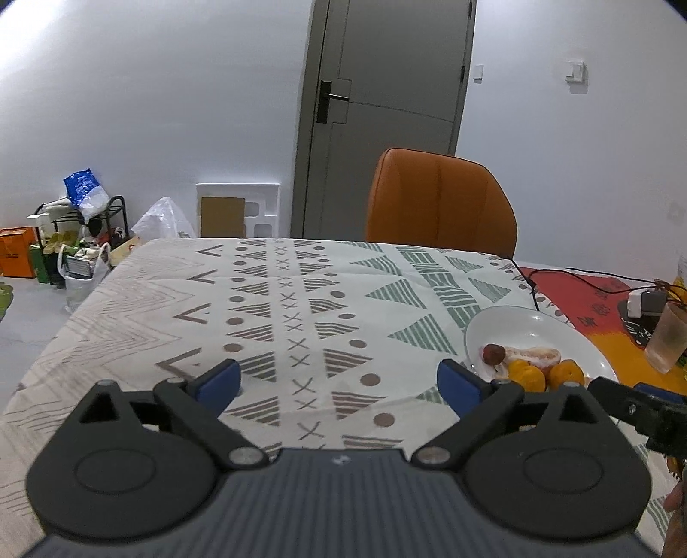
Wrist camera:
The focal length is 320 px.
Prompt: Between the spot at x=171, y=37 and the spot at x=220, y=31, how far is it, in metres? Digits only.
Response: 0.272

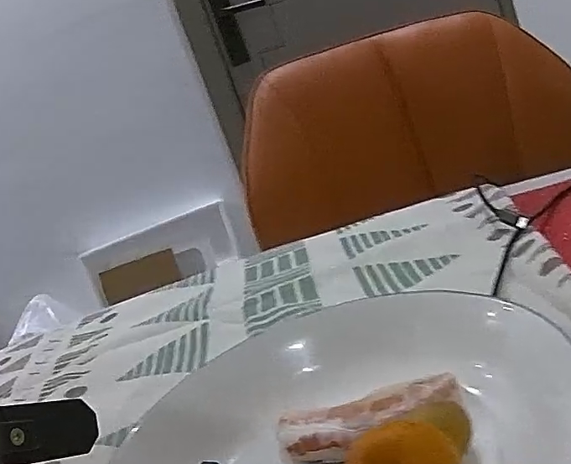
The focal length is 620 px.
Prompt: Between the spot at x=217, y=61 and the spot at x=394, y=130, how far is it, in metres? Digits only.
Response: 0.996

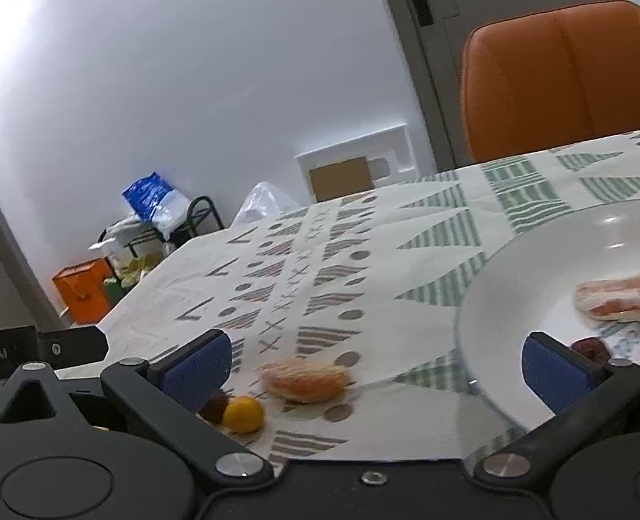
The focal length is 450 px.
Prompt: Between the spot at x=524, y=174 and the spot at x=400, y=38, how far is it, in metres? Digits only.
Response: 1.286

